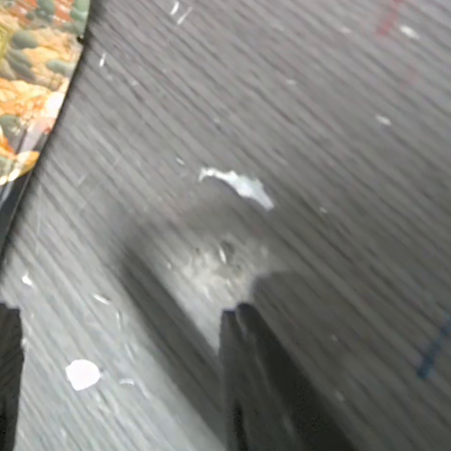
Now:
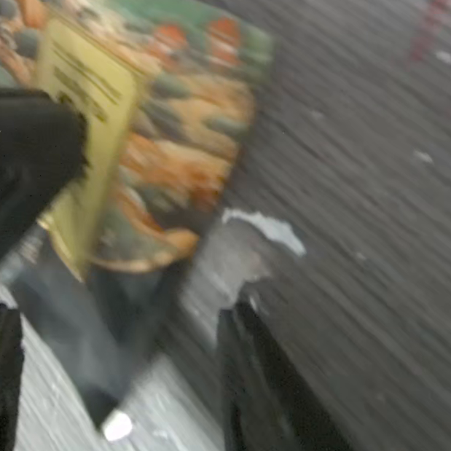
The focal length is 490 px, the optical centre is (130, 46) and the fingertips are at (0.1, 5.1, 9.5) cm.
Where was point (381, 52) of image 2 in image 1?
[352, 26]
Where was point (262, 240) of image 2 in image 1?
[235, 197]
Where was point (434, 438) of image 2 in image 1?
[379, 374]
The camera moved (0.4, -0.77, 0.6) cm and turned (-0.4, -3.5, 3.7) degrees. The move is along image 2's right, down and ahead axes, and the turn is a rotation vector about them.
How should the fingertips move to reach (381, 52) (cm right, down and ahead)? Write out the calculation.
Match in image 1: (352, 26)
Lens distortion: small
With the camera's turn undone = (352, 26) rotated by (0.4, 3.5, -3.7) degrees = (387, 6)
Parallax in y = 6 - 52 = -46 px
Pixels from centre = 6 - 46 = -40 px
Depth = (focal length · move down - pixels from centre · move ahead) / parallax = (490 · (-0.77) - (-40) · 0.6) / (-46) = (-377.3 - (-24)) / (-46) = -353.3 / (-46) = 7.7 cm
Right of the camera = (x - centre x) · depth / focal length = (381 - 130) · 7.7 / 490 = 3.9 cm
Down from the camera = (y - centre y) · depth / focal length = (52 - 46) · 7.7 / 490 = 0.1 cm
From the fingertips = (right, down, depth) - fingertips = (3.9, 0.1, 7.7) - (0.1, 5.1, 9.5) = (3.8, -5.0, -1.8) cm
Between the fingers? no
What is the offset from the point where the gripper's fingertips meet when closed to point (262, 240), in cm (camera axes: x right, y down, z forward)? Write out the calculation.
Match in image 1: (235, 197)
Lens distortion: small
With the camera's turn undone = (235, 197) rotated by (0.4, 3.5, -3.7) degrees = (276, 187)
Parallax in y = 187 - 240 = -53 px
Pixels from centre = 187 - 46 = 141 px
Depth = (focal length · move down - pixels from centre · move ahead) / parallax = (490 · (-0.77) - 141 · 0.6) / (-53) = (-377.3 - 84.6) / (-53) = -461.9 / (-53) = 8.7 cm
Right of the camera ≈ 2.4 cm
Down from the camera ≈ 3.2 cm
From the fingertips = (right, down, depth) - fingertips = (2.4, 3.2, 8.7) - (0.1, 5.1, 9.5) = (2.3, -1.9, -0.8) cm
Between the fingers? no
